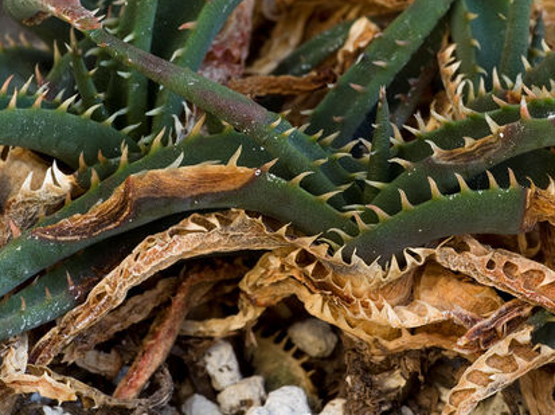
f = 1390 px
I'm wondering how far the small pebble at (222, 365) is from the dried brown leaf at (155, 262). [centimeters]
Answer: approx. 4.7 cm
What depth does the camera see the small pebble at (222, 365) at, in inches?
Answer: approx. 13.6 in
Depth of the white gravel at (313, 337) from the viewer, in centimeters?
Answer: approx. 35.1 cm
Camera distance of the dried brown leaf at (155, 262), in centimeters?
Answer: approx. 31.0 cm
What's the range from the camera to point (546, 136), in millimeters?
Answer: approx. 304 mm
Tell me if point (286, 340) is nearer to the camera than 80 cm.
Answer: yes
